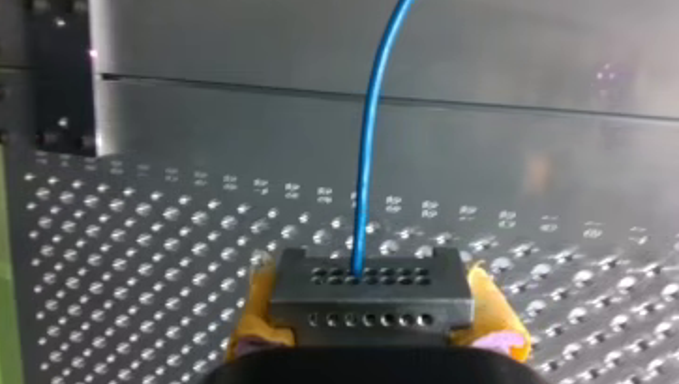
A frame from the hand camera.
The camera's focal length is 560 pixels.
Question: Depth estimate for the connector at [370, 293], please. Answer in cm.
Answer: It's about 11.8 centimetres away.

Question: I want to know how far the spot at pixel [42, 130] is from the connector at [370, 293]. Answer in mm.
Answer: 325 millimetres or so.

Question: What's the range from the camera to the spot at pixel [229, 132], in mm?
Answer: Roughly 330 millimetres.

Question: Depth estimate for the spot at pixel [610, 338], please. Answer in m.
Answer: 0.277 metres from the camera.

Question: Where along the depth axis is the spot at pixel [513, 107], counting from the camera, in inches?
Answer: The camera is 10.8 inches from the spot at pixel [513, 107].

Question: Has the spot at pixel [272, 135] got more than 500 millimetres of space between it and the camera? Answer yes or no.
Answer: no

